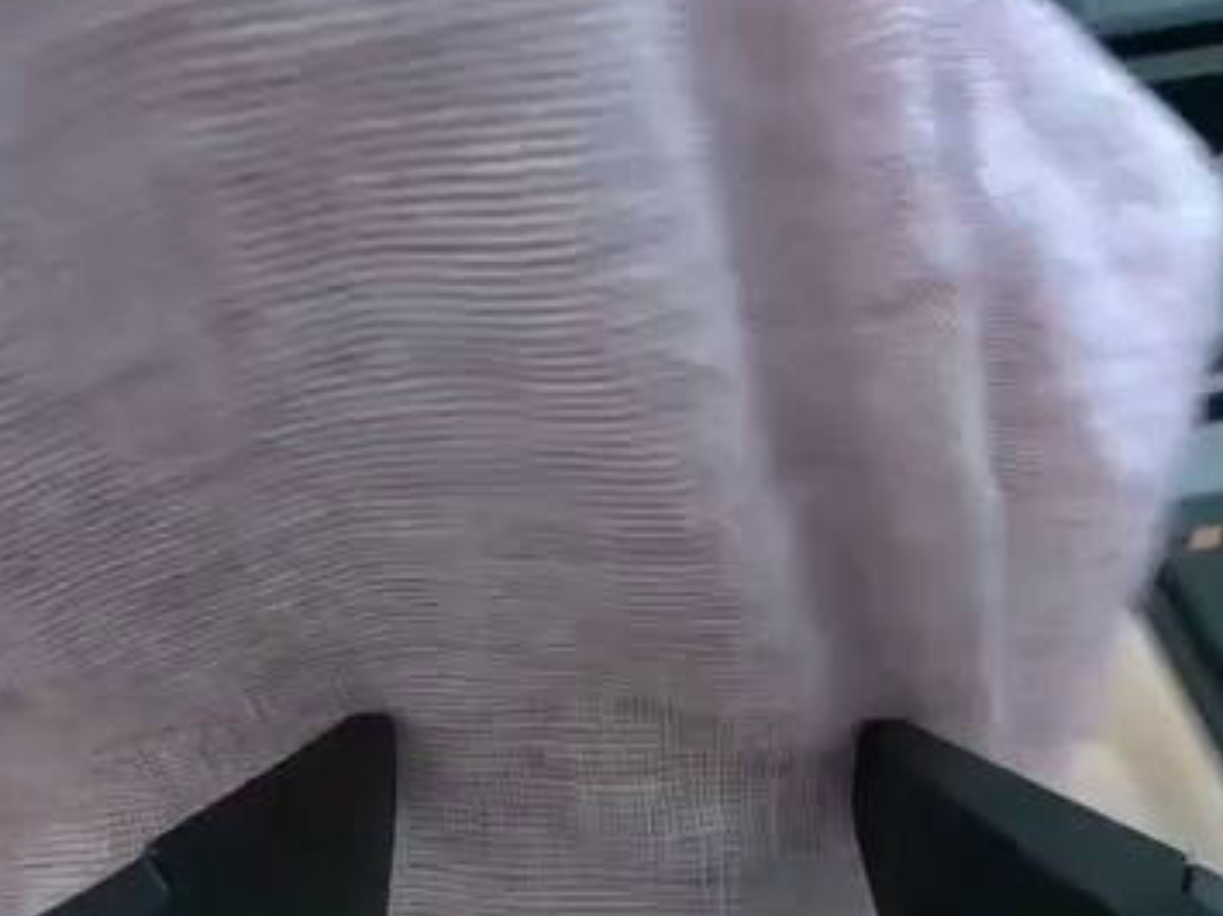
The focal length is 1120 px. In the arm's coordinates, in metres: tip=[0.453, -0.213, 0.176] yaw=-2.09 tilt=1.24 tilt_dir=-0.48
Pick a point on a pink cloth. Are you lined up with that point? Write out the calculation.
Pink cloth: at (590, 573)
Where the gripper would land, going straight down: (638, 824)
Gap right in the picture: about -0.002 m
Gap up in the picture: about 0.012 m
Picture right, in the arm's axes = (cos(yaw), sin(yaw)) = (cos(-2.09), sin(-2.09)) = (-0.496, -0.868)
Picture up, in the arm's axes = (-sin(yaw), cos(yaw)) = (0.868, -0.496)
Move = gap right * picture right + gap up * picture up = -0.002 * (-0.496, -0.868) + 0.012 * (0.868, -0.496) = (0.011, -0.004) m
New position = tip + move = (0.453, -0.213) + (0.011, -0.004) = (0.464, -0.217) m
Length of the move = sqrt(0.011^2 + (-0.004)^2) = 0.012 m
Lined up (within 0.02 m)? 0.012 < 0.02, so yes
